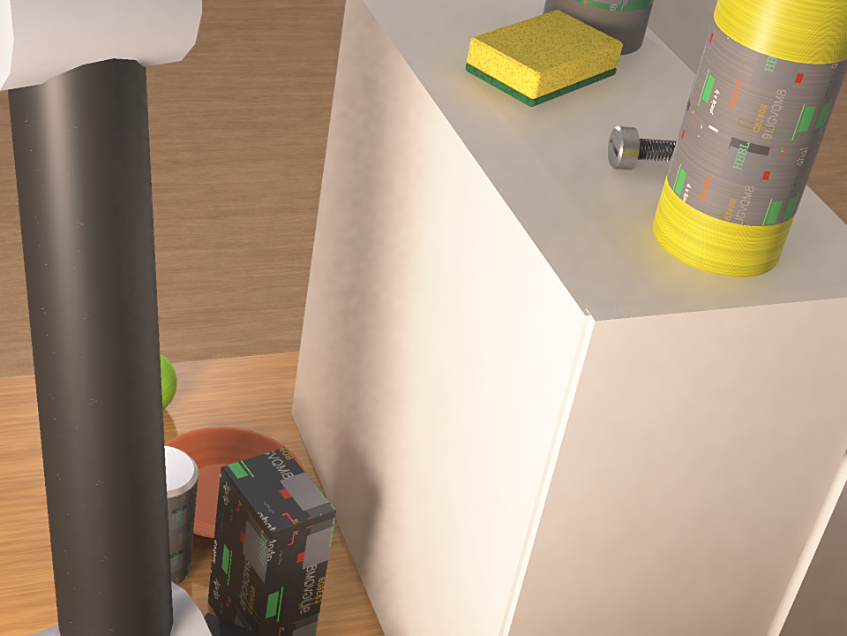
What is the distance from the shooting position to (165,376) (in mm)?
1456

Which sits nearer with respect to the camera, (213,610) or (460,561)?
(460,561)

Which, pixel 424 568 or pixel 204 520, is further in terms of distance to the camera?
pixel 204 520

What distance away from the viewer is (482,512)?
106.7 centimetres

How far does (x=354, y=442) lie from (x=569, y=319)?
0.47m

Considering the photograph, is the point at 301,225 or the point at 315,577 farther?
the point at 301,225

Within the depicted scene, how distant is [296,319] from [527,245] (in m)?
2.03

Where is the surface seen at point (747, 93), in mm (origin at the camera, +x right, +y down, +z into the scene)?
(196, -136, 880)

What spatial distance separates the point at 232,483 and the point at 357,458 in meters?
0.17

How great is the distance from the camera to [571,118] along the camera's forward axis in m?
1.10

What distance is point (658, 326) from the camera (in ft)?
2.98

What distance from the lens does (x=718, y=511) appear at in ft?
3.43

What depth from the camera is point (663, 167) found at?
1.06 m

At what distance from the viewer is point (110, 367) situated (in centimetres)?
90.6

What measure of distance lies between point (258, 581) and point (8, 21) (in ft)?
1.86

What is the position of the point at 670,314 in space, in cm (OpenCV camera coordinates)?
(15.4, -0.2, 90.5)

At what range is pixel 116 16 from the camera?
0.80 m
